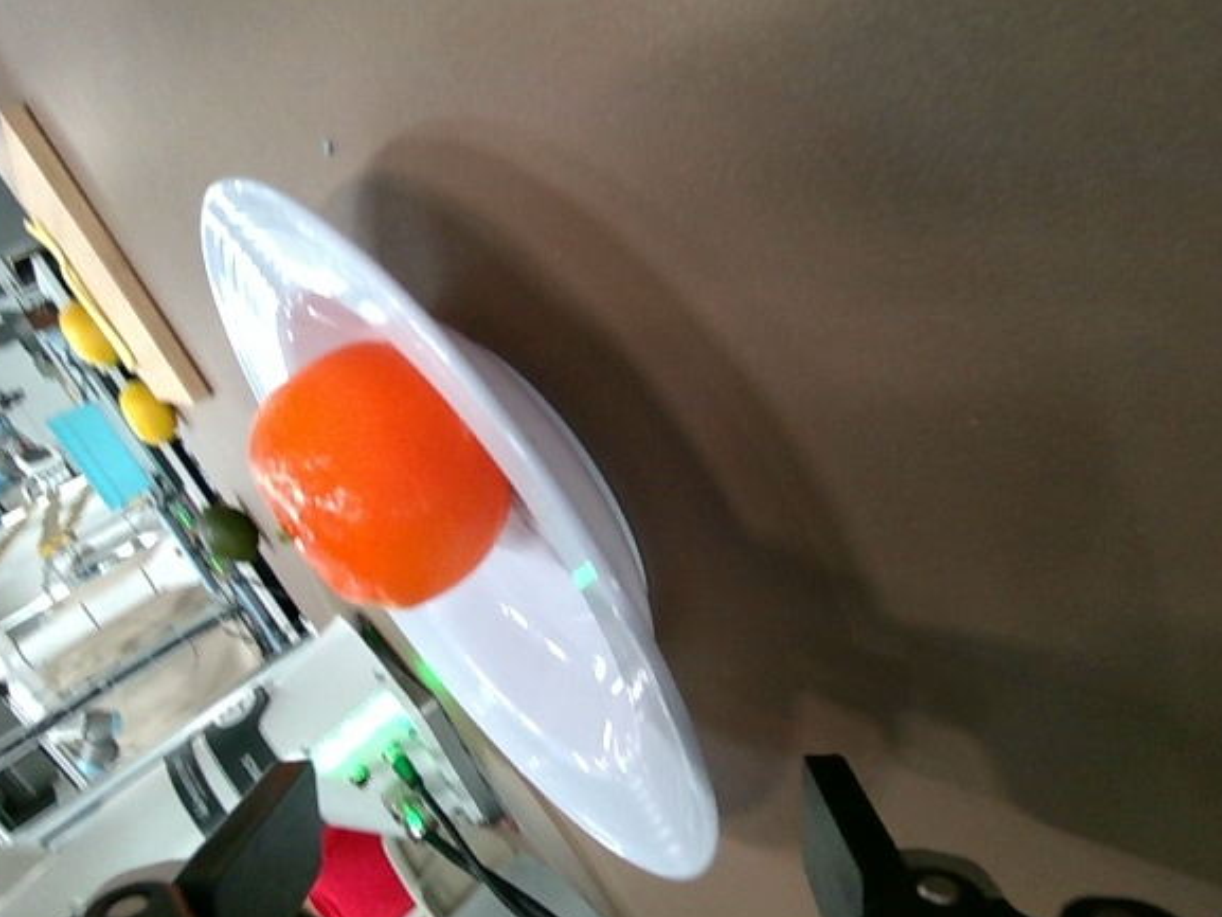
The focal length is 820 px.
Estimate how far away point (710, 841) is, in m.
0.179
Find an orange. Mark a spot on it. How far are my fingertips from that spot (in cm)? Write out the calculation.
Where the fingertips would meet: at (562, 769), depth ≈ 16.4 cm
Orange: at (388, 494), depth ≈ 20.2 cm
Ahead = object depth - fingertip depth = 20.2 - 16.4 = 3.8 cm
Right of the fingertips ≈ -4.5 cm
Down from the fingertips ≈ -5.4 cm
Straight-line distance = √(ahead² + right² + down²) = √(3.8² + (-4.5)² + (-5.4)²) = 8.0 cm
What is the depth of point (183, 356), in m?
0.643
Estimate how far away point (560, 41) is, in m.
0.133
